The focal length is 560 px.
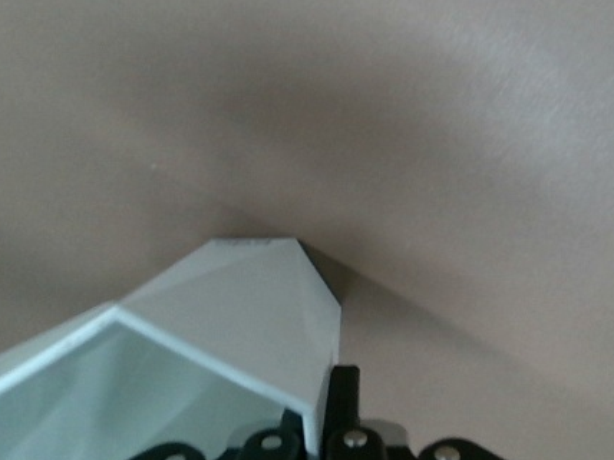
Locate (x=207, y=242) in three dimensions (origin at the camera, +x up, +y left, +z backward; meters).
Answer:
(-0.004, 0.035, -0.205)

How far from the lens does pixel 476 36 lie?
0.17m

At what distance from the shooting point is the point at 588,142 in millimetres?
171

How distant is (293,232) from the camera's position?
0.20 meters

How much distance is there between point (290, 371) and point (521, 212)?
96 millimetres

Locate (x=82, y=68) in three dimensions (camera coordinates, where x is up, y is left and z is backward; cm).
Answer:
(5.7, 7.8, -19.9)

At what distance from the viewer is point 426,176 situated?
184 millimetres

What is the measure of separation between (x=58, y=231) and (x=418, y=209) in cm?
13.4

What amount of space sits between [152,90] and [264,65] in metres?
0.04

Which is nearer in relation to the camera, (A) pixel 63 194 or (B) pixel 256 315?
(B) pixel 256 315

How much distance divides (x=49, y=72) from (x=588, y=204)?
0.630 ft

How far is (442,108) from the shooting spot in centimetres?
17.8

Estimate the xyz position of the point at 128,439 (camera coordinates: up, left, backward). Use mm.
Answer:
(-60, 51, -170)

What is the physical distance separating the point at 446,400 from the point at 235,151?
0.387ft

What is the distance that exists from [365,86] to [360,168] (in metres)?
0.03

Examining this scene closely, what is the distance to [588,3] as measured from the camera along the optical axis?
0.16 meters

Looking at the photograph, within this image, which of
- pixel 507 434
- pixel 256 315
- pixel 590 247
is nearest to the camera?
pixel 256 315

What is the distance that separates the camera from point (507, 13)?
0.17m

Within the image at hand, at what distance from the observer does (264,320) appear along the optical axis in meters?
0.15

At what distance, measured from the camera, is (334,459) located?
11.5cm

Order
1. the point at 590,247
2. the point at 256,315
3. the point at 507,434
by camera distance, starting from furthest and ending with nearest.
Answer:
the point at 507,434
the point at 590,247
the point at 256,315

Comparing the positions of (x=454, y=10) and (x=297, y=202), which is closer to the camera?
(x=454, y=10)

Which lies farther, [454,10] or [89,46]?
[89,46]
